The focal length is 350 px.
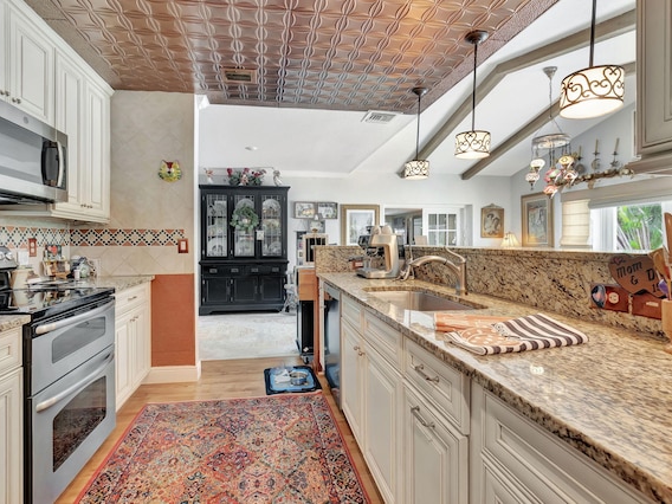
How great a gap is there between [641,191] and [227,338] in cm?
577

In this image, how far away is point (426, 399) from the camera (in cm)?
110

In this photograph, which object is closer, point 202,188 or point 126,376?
point 126,376

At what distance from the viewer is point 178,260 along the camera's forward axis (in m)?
2.93

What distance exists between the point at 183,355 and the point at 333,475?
5.79ft

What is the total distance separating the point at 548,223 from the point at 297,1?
20.6 ft

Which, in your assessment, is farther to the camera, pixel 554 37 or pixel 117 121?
pixel 554 37

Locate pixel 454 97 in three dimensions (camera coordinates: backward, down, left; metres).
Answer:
(-4.71, -2.05, -1.57)

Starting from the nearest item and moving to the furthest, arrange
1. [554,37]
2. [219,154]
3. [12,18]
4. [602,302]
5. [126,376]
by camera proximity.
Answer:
[602,302] → [12,18] → [126,376] → [554,37] → [219,154]

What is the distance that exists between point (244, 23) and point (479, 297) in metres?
1.95

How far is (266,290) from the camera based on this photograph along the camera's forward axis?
5.78 metres

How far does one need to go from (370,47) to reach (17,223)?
2.55m

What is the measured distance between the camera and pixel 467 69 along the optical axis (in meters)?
2.62

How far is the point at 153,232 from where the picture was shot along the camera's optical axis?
9.46 ft

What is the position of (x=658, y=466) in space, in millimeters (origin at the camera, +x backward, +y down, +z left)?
(-470, 277, -415)

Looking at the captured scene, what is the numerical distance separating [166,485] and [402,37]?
2.76 m

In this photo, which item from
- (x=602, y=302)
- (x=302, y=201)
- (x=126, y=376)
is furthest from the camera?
(x=302, y=201)

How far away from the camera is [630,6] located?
3.18 metres

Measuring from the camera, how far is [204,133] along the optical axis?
4.57 metres

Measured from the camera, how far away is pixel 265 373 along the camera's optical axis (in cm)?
307

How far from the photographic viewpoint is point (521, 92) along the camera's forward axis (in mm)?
4715

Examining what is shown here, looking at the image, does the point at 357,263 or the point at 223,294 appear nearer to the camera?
the point at 357,263

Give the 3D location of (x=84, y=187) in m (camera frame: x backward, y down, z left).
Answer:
(-2.37, -0.45, 1.77)
